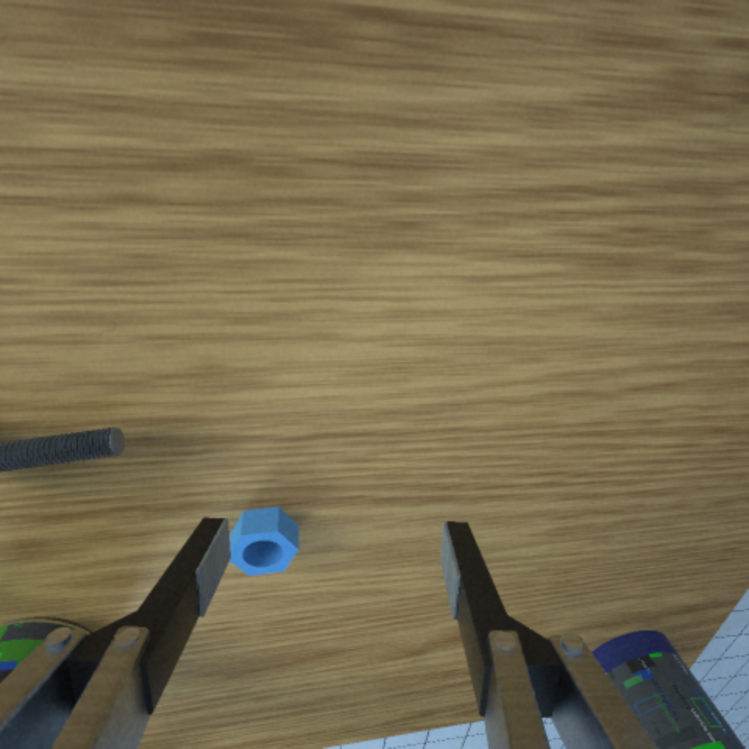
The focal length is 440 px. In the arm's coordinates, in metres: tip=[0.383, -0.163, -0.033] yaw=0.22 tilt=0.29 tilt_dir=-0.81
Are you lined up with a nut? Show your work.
Nut: at (264, 551)
Going straight down, the gripper lands at: (328, 458)
Gap right in the image ~ -0.030 m
Gap up in the image ~ -0.046 m
Image right, in the arm's axes = (cos(yaw), sin(yaw)) = (cos(0.22), sin(0.22)) = (0.976, 0.218)
Image up, in the arm's axes = (-sin(yaw), cos(yaw)) = (-0.218, 0.976)
Move = gap right * image right + gap up * image up = -0.030 * (0.976, 0.218) + (-0.046) * (-0.218, 0.976) = (-0.019, -0.051) m
New position = tip + move = (0.383, -0.163) + (-0.019, -0.051) = (0.364, -0.214) m
Length of the move = sqrt((-0.019)**2 + (-0.051)**2) = 0.054 m
Lined up (within 0.02 m)? 0.054 >= 0.02, so no
